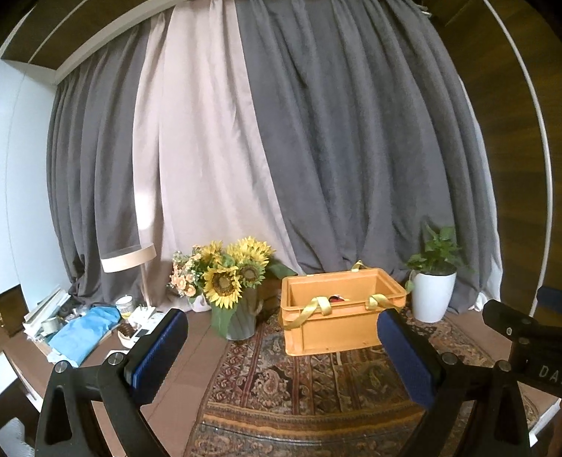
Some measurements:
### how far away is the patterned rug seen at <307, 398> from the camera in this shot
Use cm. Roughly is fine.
35 centimeters.

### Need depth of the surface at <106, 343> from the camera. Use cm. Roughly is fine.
51 centimeters.

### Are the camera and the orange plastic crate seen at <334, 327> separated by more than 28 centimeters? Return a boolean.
True

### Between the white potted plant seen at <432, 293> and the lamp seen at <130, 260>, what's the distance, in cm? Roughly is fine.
81 centimeters.

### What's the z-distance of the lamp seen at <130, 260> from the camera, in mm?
501 millimeters.

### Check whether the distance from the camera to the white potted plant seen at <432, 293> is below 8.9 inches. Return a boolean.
False

